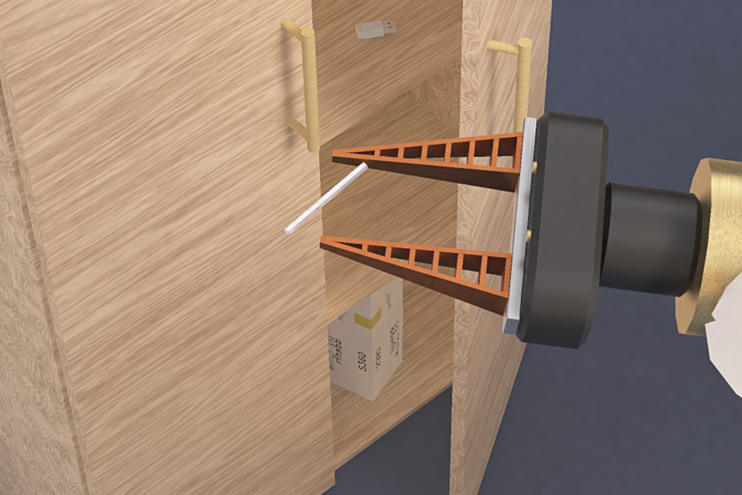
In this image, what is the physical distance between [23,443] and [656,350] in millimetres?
743

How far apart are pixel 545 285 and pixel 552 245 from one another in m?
0.018

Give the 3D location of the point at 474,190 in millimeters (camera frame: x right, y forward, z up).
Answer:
(87, 1707, 48)

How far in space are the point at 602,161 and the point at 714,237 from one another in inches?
2.37

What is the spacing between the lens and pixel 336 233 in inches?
81.22

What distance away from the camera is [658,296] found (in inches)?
92.08

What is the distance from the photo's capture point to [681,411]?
2.233 meters

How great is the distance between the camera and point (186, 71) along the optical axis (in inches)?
62.45

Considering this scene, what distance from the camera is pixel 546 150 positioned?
0.861 meters

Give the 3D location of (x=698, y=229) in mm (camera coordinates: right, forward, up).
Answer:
(138, 853, 8)

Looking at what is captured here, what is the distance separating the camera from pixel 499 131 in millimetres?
1769

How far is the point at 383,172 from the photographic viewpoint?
6.945 ft

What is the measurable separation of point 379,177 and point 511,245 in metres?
1.248

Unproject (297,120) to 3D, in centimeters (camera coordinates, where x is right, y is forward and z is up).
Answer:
(-6.2, 172.9, 10.9)

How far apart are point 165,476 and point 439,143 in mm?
1095

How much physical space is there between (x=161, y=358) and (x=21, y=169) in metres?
0.316

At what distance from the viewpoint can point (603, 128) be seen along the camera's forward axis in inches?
34.26

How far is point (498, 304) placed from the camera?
33.58 inches
